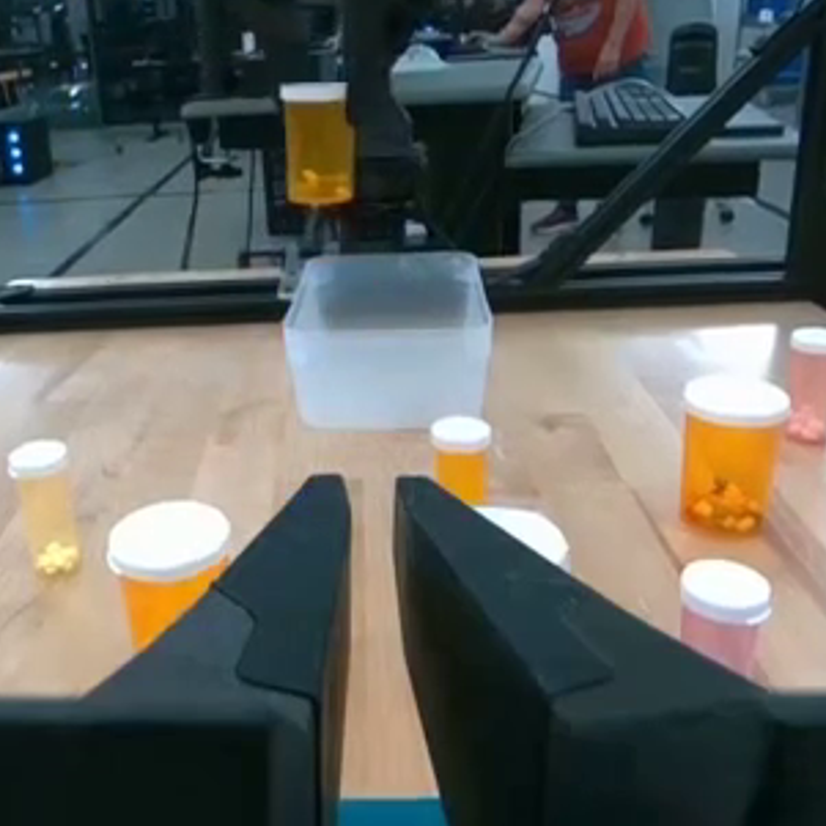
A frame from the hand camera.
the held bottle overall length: 7.8 cm
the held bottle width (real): 4.2 cm
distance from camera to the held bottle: 53.5 cm
